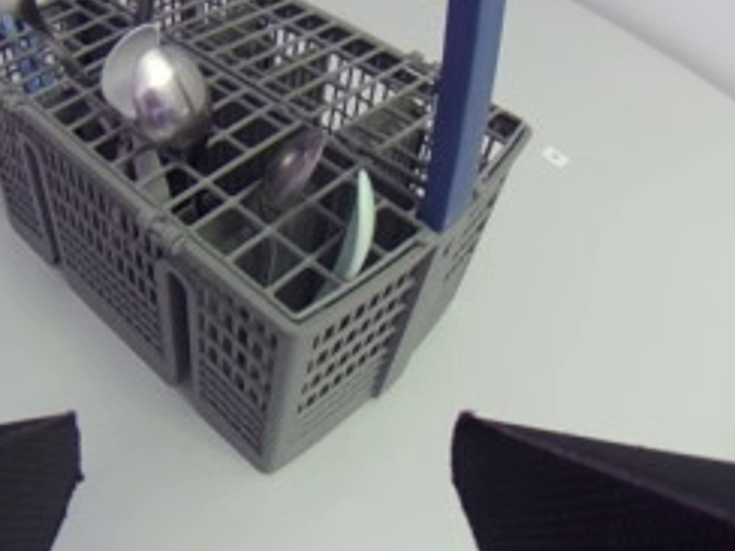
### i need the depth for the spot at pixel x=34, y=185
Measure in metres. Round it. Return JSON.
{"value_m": 0.28}

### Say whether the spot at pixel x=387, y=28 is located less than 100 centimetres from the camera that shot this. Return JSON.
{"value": true}

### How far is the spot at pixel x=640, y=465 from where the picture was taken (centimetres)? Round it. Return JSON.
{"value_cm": 7}

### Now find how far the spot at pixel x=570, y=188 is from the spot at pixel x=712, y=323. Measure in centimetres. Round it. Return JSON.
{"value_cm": 13}

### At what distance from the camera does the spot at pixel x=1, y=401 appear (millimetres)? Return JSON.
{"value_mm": 283}

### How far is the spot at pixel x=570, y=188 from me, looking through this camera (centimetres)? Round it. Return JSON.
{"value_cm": 45}

